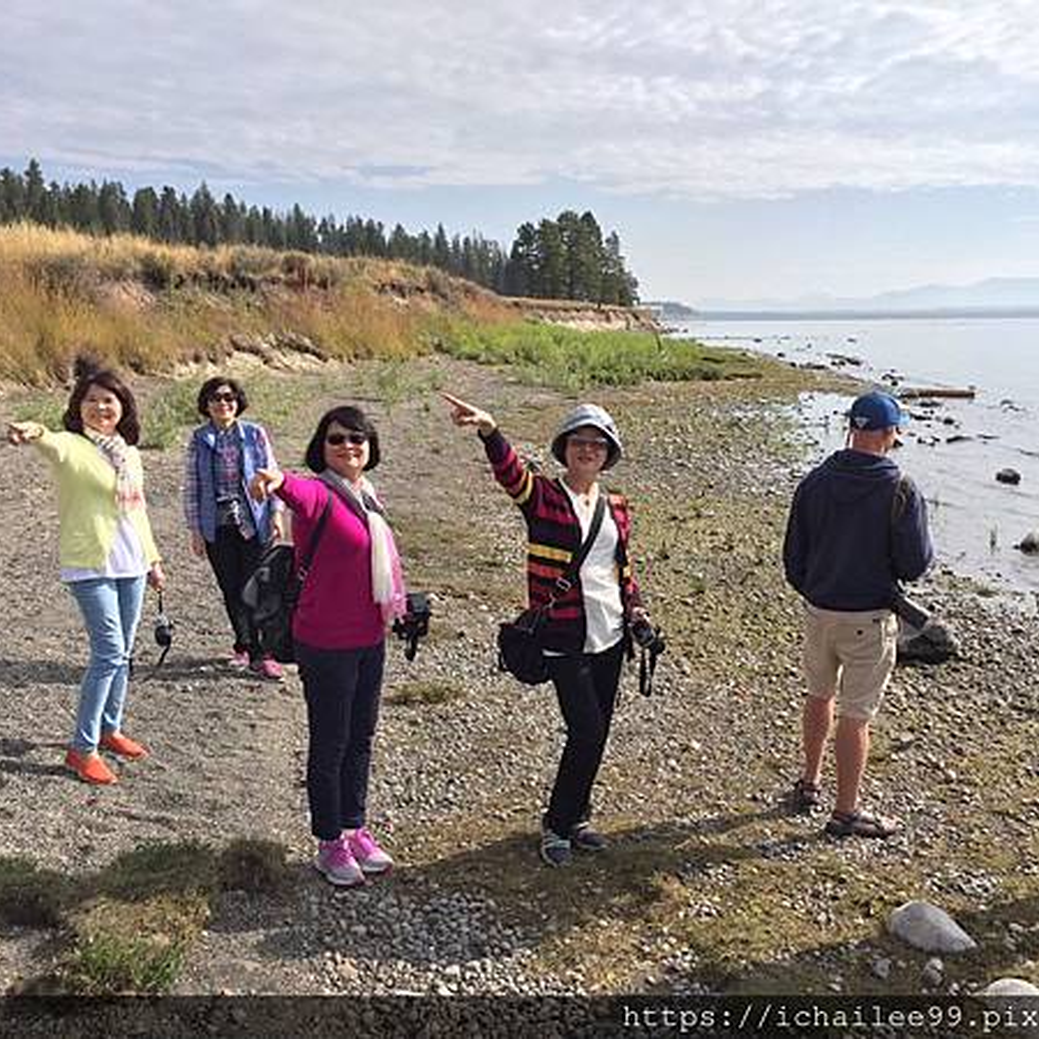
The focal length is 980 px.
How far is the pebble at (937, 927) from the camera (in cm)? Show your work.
Edges: (893, 909), (974, 949)
Real size ≈ 40.7 cm
Size in pixels = √((974 − 893)² + (949 − 909)²) = 90 px
Distance = focal length × real size / size in pixels = 980 × 40.7 / 90 = 443.2 cm
